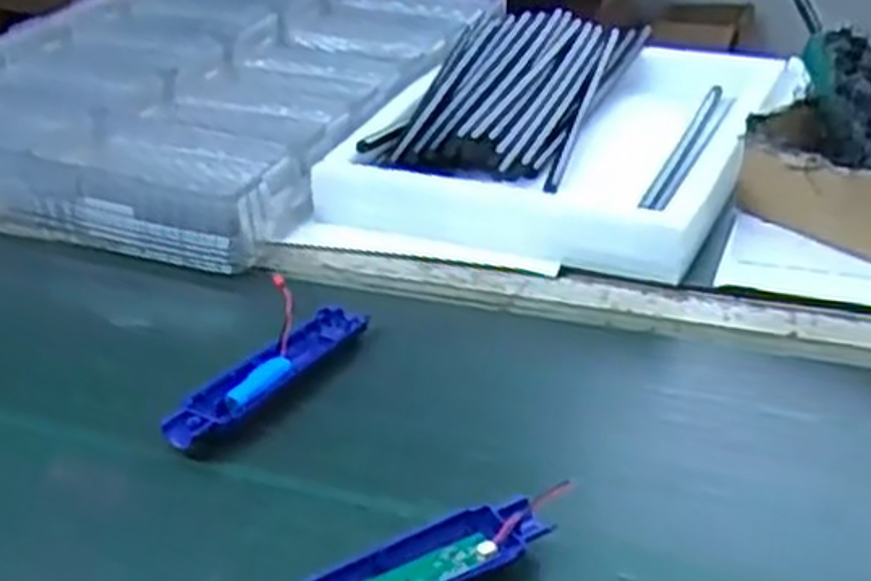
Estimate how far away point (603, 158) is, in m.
0.910
